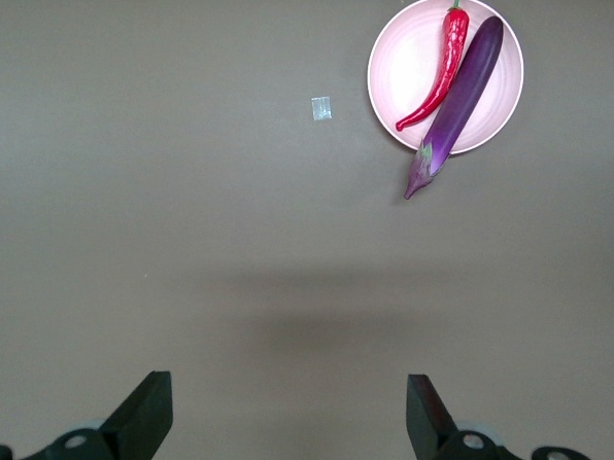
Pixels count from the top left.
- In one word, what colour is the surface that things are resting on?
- Gray
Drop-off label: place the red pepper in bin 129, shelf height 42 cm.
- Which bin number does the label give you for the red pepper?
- The label says the red pepper goes in bin 129.
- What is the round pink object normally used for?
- Serving or holding food
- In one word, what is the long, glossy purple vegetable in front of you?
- Eggplant
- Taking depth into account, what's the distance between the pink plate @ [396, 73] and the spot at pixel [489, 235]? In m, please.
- approx. 0.25 meters
